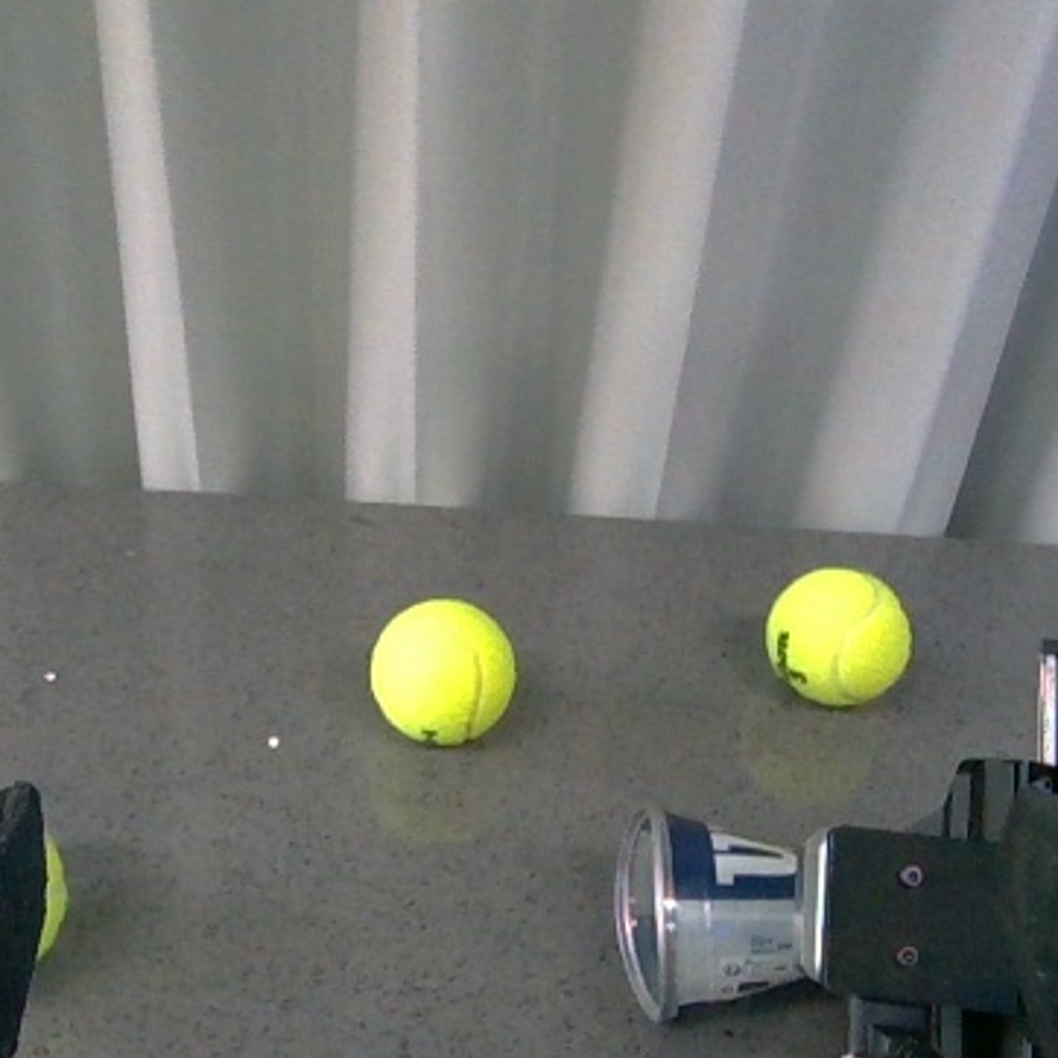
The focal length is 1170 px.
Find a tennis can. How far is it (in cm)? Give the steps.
Pixel: (717, 910)
Endpoints: (704, 825), (712, 1004)
Apparent size = √((712 - 704)² + (1004 - 825)²) = 179 px
Actual size ≈ 5.9 cm
Depth = focal length × actual size / apparent size = 1170 × 5.9 / 179 = 38.6 cm
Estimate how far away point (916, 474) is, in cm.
71.1
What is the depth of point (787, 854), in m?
0.408
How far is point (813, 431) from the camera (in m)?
0.723
